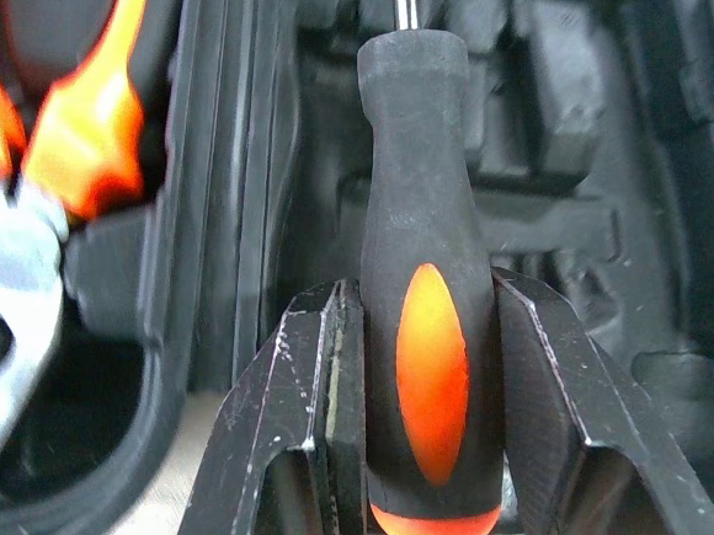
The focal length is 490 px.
Question: Give the depth of point 152,103 relative to the camera.
Answer: 0.103 m

Question: Depth to point 184,402, please.
Answer: 0.087 m

Question: Depth-wise, point 9,294 or point 553,14: which comes first?
Answer: point 9,294

